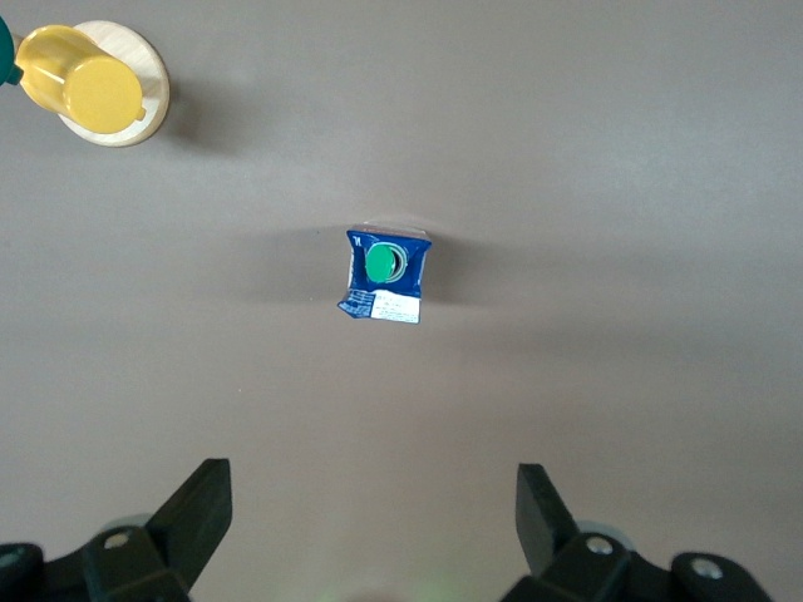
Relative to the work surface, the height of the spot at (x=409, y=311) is 7.9 inches.
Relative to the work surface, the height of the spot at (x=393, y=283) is 7.7 inches.
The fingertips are 17.4 inches off the work surface.
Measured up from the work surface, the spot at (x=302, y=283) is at 0.0 inches.
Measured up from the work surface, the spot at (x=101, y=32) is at 0.6 inches.
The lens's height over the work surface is 23.2 inches.
